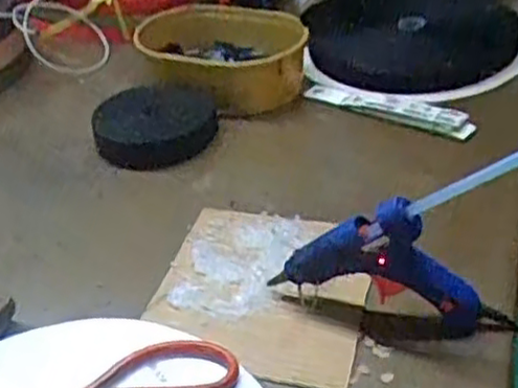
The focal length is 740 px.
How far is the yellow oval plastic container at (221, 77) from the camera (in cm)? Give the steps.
Edge pixels: (132, 43), (304, 61)
Real size: about 18.5 cm
Size in the image = sqrt((304 - 132)^2 + (61 - 43)^2) = 173 px
Distance = focal length * real size / size in the image = 740 * 18.5 / 173 = 79.1 cm
